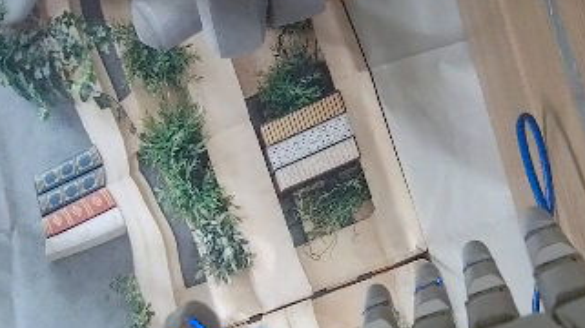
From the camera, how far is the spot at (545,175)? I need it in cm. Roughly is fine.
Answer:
approx. 33 centimetres
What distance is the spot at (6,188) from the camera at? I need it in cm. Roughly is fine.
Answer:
approx. 81 centimetres
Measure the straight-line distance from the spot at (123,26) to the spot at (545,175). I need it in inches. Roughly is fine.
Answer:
approx. 25 inches
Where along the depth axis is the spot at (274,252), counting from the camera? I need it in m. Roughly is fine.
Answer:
approx. 0.61 metres
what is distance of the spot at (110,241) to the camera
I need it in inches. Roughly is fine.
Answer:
approx. 29 inches
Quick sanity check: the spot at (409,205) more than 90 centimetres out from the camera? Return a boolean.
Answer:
false
